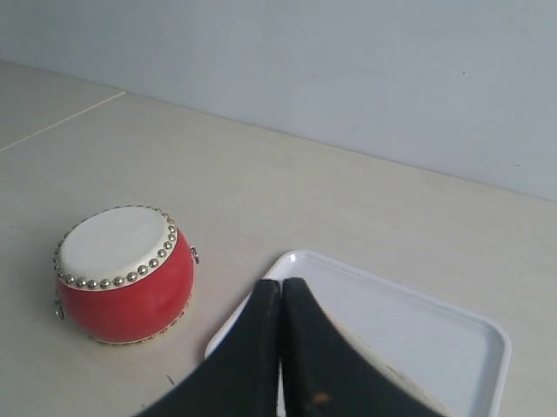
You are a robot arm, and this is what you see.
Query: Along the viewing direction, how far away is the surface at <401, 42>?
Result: 23 in
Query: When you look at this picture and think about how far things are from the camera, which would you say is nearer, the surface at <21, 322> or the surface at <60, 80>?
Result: the surface at <21, 322>
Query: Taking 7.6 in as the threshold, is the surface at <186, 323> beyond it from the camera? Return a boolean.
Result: true
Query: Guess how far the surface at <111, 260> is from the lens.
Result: 16 in
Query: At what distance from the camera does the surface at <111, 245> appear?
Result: 17 in
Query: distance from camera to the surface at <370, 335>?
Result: 18 in
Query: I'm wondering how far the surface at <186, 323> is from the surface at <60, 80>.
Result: 34 in
